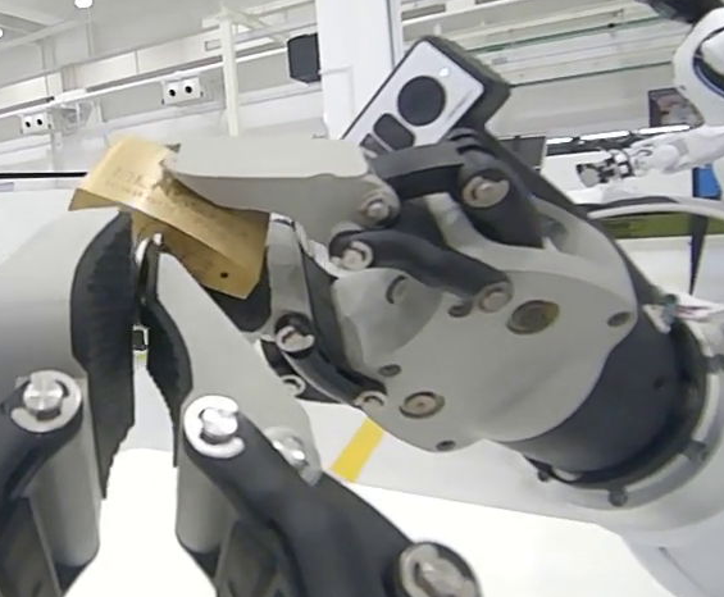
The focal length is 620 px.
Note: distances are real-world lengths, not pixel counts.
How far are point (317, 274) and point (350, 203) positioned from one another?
31 mm

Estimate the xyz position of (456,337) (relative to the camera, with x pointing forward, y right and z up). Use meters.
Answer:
(0.167, 0.022, -0.010)

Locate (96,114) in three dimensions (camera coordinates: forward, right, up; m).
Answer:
(5.950, -2.692, 1.952)

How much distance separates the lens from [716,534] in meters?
0.21

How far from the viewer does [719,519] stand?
0.21 meters

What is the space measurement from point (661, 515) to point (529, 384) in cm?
6.2

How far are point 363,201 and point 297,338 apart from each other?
4.0cm

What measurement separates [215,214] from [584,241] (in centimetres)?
9.5

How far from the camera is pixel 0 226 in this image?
2576 mm

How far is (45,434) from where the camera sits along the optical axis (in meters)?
0.08

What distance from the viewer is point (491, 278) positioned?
0.16m

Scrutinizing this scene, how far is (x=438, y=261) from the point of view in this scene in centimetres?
15.2

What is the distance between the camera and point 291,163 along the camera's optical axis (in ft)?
0.46

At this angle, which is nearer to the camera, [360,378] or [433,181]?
[433,181]

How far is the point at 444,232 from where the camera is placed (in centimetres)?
15.5

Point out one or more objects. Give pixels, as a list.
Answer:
- thin key (146, 254)
